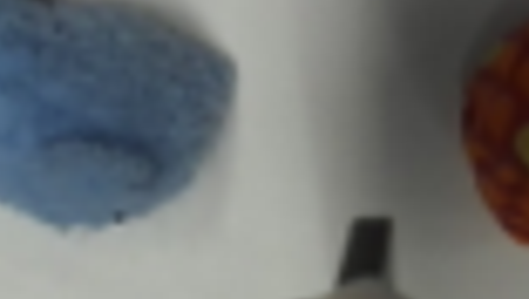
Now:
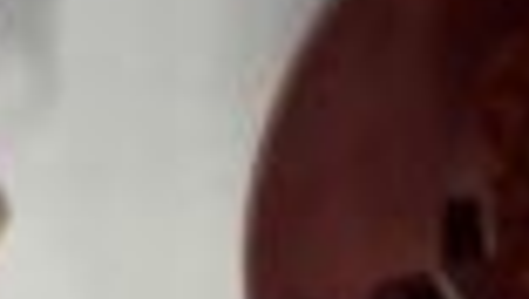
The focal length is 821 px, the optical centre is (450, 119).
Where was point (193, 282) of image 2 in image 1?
out of view
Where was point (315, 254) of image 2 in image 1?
out of view
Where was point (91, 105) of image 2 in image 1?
out of view
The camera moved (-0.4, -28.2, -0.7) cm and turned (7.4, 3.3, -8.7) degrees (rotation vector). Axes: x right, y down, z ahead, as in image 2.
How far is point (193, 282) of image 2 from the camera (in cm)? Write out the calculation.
Same point in image 1: out of view, so can't triangulate
Estimated depth: about 21.6 cm
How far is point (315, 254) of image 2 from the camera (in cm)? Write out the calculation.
Same point in image 1: out of view, so can't triangulate
Estimated depth: about 17.7 cm
